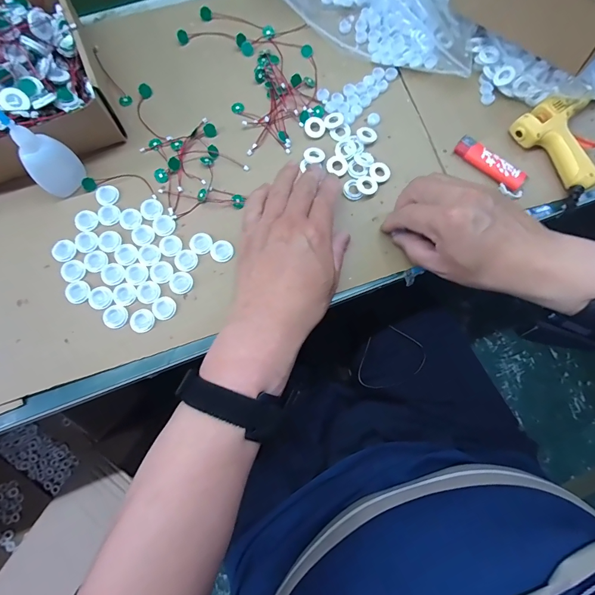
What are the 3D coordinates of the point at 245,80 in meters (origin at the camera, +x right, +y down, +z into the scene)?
(-0.061, -0.256, 0.419)

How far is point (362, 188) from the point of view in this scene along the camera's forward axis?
384 mm

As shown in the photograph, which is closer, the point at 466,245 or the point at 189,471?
the point at 189,471

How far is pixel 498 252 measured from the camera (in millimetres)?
290

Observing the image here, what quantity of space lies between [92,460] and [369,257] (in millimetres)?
723

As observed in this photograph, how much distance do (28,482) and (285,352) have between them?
107.9 centimetres

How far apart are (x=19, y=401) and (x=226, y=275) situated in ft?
0.74

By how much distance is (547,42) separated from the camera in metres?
0.36

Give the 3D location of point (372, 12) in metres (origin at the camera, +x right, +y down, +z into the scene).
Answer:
(0.091, -0.347, 0.432)

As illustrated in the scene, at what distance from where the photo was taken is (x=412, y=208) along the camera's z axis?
324 millimetres

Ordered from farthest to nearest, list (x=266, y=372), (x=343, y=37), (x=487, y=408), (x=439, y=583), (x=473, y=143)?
(x=487, y=408) > (x=343, y=37) > (x=473, y=143) > (x=439, y=583) > (x=266, y=372)

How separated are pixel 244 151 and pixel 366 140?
136mm

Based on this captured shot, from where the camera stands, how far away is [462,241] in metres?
0.30

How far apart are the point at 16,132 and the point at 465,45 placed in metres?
0.49

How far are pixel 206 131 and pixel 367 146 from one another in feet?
0.59

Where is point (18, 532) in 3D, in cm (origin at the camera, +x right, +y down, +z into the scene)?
(-73.3, 61.6, 93.2)

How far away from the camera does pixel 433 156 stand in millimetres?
401

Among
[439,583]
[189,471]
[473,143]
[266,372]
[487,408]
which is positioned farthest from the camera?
[487,408]

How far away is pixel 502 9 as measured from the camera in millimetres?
373

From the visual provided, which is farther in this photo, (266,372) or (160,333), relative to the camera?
(160,333)

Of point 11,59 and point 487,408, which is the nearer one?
point 11,59

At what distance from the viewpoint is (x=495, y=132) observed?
0.42m

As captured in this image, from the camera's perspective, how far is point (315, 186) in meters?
0.34
